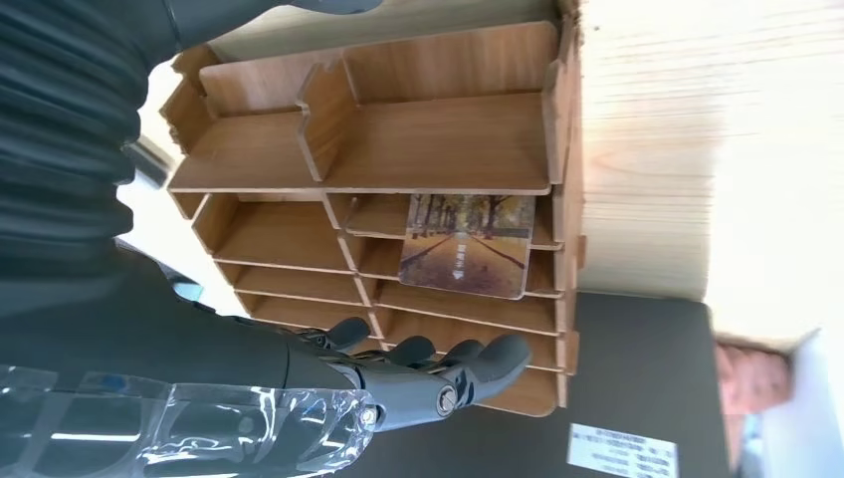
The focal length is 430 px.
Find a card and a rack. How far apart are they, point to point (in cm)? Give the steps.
Card: pixel (467, 239), depth ≈ 19.7 cm
Rack: pixel (323, 133), depth ≈ 20.4 cm
Offset across the image ≈ 8.4 cm
Depth offset = 20.4 − 19.7 = 0.7 cm
Total distance = √(offset across the image² + depth offset²) = √(8.4² + 0.7²) = 8.4 cm
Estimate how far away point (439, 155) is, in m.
0.193
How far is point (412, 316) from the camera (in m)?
0.255
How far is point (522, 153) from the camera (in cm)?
18.1
